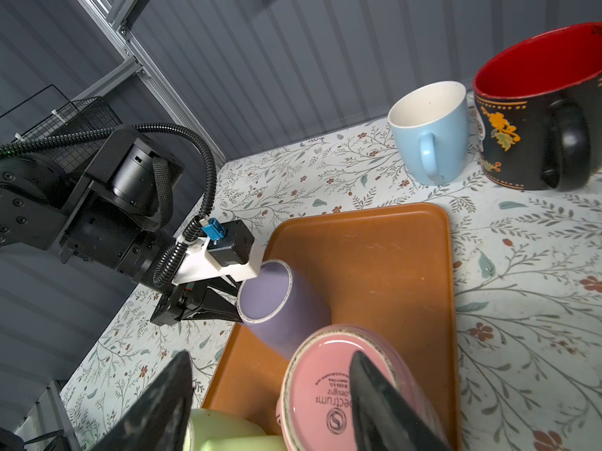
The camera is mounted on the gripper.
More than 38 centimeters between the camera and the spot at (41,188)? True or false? false
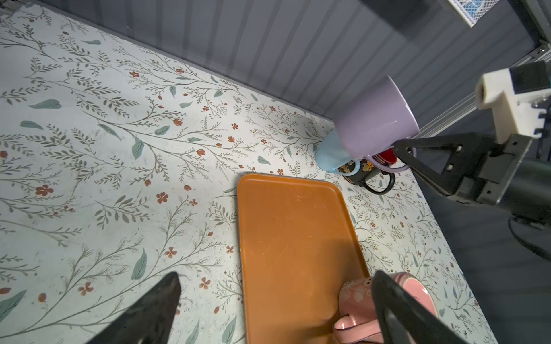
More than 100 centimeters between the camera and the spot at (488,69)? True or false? false
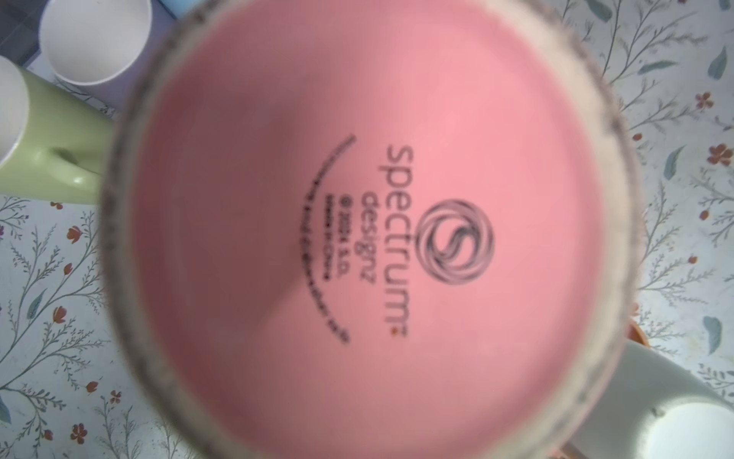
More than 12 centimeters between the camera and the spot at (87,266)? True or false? true
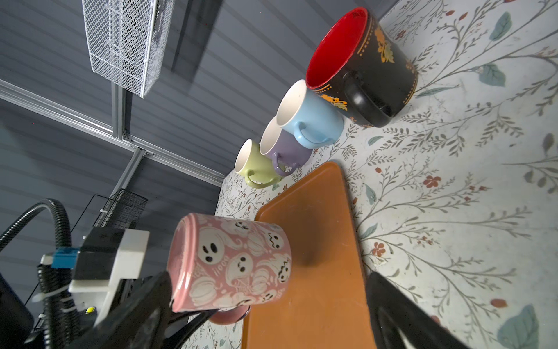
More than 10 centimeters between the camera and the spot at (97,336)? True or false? false
